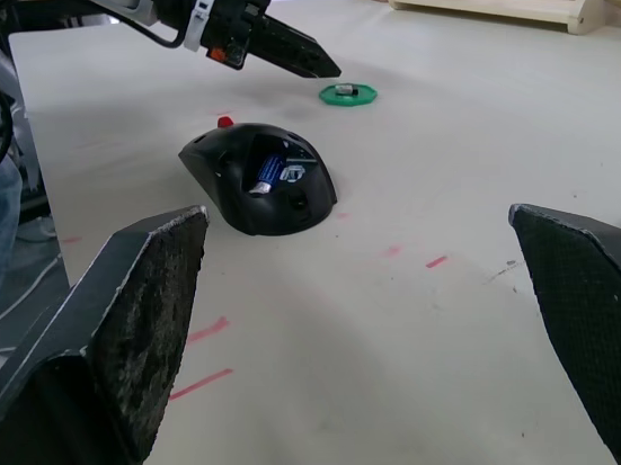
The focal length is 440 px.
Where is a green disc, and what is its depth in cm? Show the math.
Pixel: (333, 96)
Opposite edges: (319, 95), (376, 95)
Size in pixels = 376 - 319 = 57 px
Actual size: about 4.7 cm
Distance from the camera = focal length * actual size / size in pixels = 440 * 4.7 / 57 = 36.3 cm
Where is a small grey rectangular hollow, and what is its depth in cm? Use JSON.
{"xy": [130, 319], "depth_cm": 6.3}
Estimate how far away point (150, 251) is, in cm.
7.1
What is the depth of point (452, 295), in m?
0.173
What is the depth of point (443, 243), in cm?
20.1
